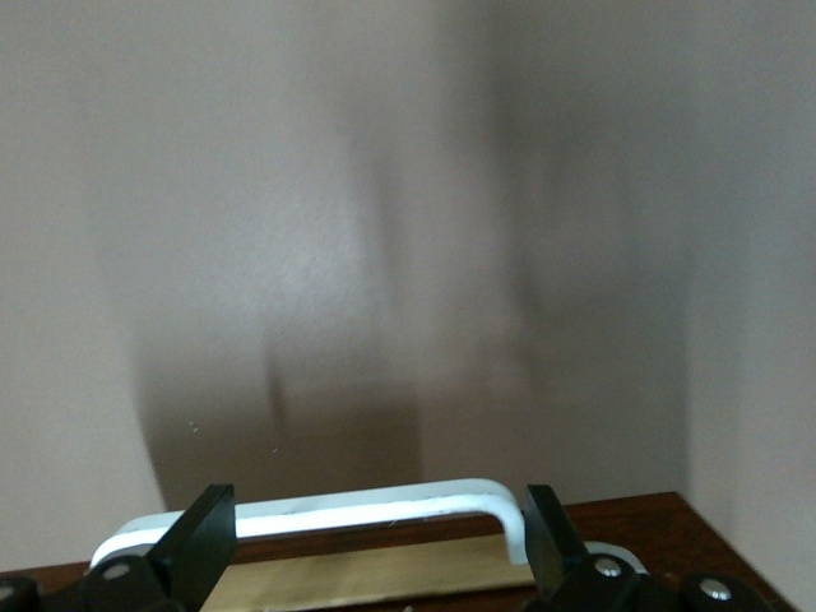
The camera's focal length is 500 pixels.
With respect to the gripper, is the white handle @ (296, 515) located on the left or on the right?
left
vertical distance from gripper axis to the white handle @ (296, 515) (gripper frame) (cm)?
down: 0.9 cm
